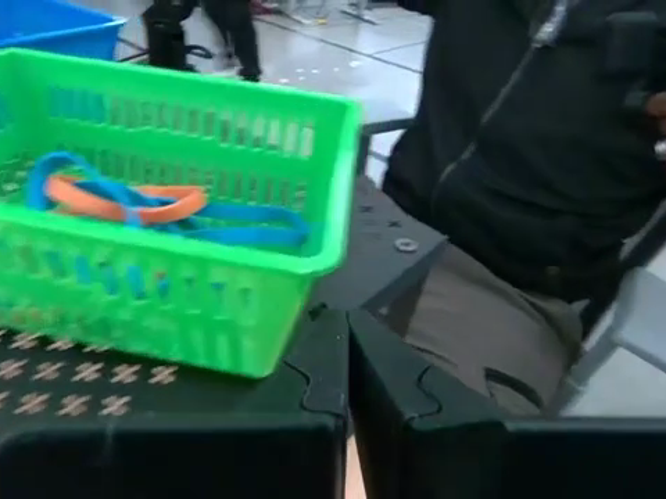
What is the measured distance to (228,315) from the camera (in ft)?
0.427

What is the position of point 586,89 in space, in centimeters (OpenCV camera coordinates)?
(28.7, -18.3, 52.8)

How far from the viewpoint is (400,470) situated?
0.064 meters

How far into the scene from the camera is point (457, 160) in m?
0.657

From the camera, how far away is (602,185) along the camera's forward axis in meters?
0.581

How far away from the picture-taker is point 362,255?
20.0cm

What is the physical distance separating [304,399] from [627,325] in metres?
0.610

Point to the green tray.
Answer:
(107, 208)

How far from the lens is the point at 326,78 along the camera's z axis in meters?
3.146

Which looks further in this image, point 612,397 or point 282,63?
point 282,63

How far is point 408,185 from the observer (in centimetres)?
72.8

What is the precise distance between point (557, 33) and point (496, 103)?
4.01 inches

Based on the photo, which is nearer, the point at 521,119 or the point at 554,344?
the point at 521,119

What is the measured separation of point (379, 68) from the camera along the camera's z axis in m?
3.454

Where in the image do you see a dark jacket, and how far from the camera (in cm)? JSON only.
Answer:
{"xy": [537, 139], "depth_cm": 57.5}

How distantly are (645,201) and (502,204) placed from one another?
177 millimetres

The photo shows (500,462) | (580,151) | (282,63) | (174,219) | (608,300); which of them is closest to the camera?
(500,462)

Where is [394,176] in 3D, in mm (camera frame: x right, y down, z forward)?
(102, -122, 761)
